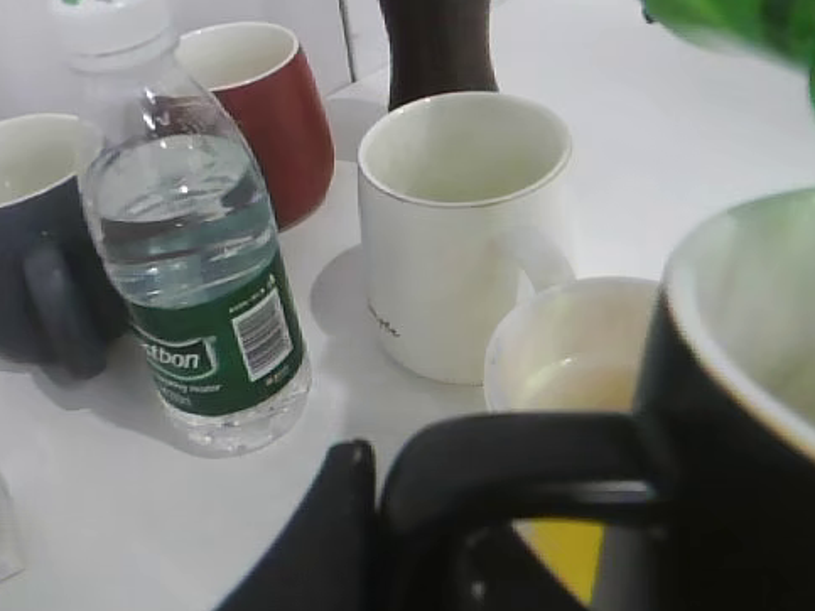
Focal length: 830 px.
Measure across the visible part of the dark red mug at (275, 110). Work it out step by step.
True size ≈ 10.4 cm
Edge pixels: (223, 23), (324, 193)
Size in pixels = √((324 − 223)² + (193 − 23)²) = 198 px
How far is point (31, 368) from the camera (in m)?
0.373
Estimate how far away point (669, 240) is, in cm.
38.4
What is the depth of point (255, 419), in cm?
31.0
